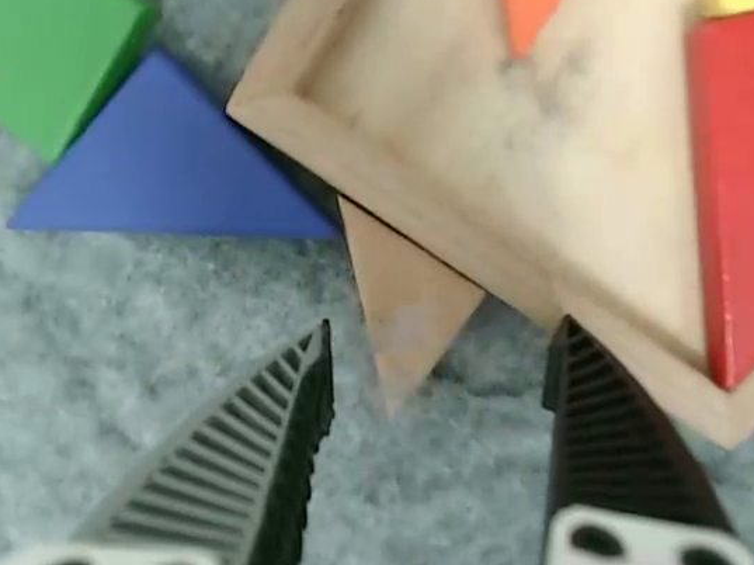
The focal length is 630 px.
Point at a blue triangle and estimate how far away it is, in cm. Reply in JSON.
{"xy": [163, 163], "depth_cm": 12.3}
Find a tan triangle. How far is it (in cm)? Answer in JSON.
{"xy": [419, 302], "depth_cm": 12.7}
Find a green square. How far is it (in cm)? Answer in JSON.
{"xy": [51, 33], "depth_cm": 11.8}
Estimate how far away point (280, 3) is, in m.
0.122
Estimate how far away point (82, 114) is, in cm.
12.2
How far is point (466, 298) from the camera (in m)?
0.127
